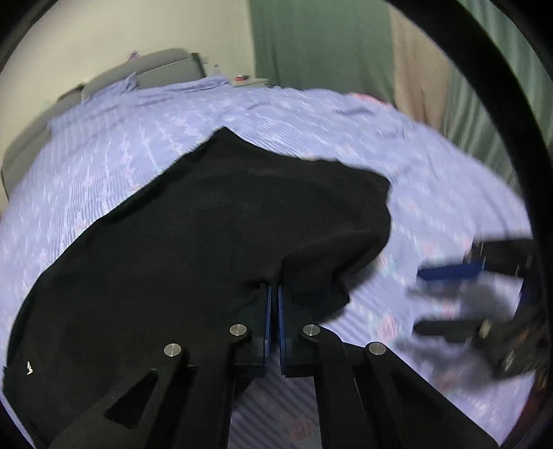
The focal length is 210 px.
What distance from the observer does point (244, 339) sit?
0.070 m

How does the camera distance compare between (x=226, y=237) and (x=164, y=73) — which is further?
(x=164, y=73)

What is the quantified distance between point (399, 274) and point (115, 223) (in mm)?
307

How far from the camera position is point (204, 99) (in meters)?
0.722

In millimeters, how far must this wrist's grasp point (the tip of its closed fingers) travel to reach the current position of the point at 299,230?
63

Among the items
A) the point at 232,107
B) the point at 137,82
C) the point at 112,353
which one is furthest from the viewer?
the point at 137,82

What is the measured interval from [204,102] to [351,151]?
2.051ft

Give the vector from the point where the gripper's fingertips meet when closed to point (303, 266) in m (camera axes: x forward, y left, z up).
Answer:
(0.011, -0.020, 0.013)

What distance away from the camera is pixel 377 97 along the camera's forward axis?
3.174ft

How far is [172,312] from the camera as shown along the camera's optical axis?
13.4cm

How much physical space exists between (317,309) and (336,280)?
2.6 centimetres

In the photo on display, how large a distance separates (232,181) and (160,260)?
115 millimetres

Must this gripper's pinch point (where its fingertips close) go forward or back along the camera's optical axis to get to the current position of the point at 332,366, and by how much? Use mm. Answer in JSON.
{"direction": "back", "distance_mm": 74}

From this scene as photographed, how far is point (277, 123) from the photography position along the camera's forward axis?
398mm

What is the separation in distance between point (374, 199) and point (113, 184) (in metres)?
0.400

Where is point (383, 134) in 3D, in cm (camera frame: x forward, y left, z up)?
(37.6, -23.4, 21.4)

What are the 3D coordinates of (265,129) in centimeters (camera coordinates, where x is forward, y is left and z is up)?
(37.8, 1.7, 20.5)

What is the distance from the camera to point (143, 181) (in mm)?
284

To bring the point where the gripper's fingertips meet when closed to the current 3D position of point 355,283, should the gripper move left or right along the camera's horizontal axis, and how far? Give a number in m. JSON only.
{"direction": "right", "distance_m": 0.072}

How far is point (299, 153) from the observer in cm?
31.0

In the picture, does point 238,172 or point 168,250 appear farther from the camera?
point 238,172

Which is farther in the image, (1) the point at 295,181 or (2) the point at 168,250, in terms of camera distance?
(1) the point at 295,181

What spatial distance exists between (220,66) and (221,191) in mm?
2018

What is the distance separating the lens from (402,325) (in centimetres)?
14.5

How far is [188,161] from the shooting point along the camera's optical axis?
0.256m

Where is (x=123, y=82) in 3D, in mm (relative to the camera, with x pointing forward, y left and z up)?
(844, 981, 989)

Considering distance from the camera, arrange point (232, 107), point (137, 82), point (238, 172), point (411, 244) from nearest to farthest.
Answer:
point (411, 244) → point (238, 172) → point (232, 107) → point (137, 82)
